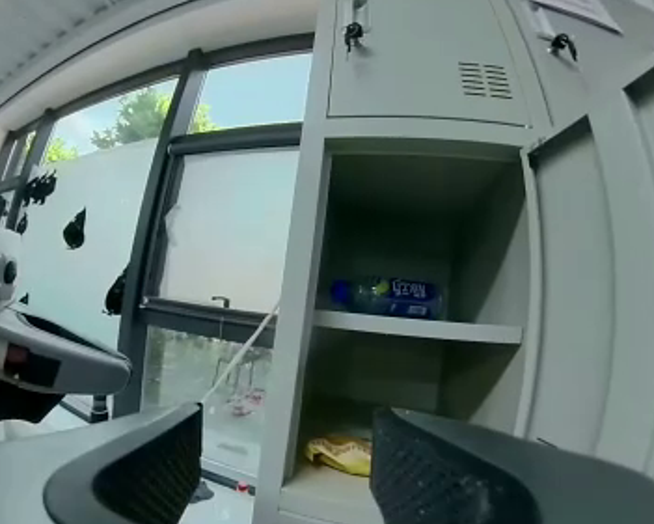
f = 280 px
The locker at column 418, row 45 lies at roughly 34cm from the camera.
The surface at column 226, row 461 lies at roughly 101cm from the camera.
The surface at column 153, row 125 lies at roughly 136cm from the camera.
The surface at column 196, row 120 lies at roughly 132cm from the camera.
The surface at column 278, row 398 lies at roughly 28cm from the camera.
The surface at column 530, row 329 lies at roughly 26cm from the camera.
